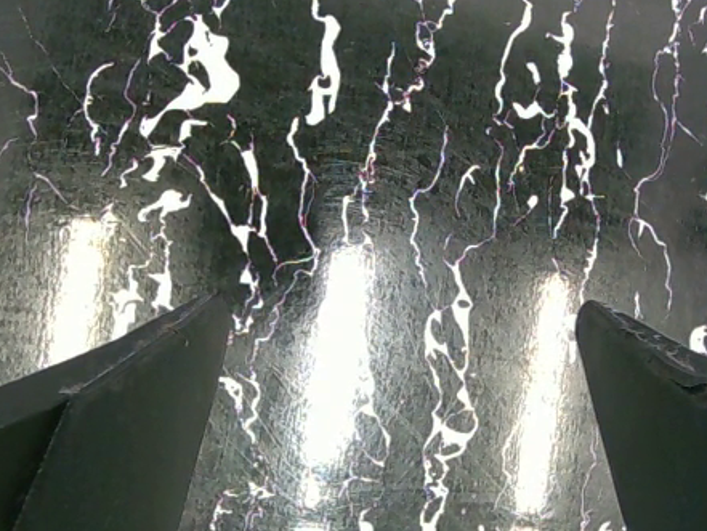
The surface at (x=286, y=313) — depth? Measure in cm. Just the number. 30.0
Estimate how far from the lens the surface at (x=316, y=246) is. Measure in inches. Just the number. 11.8
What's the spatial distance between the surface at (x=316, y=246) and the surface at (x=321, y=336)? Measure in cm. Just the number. 4.3
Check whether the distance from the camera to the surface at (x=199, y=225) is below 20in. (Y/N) Y.
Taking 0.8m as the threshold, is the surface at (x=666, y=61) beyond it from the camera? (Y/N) N.
